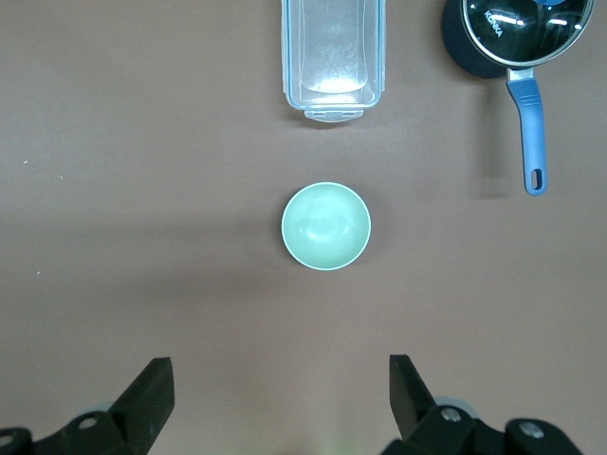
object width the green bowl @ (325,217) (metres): 0.137
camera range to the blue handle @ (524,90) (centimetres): 49.8
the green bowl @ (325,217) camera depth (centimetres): 59.9
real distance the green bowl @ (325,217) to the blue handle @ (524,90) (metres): 0.332
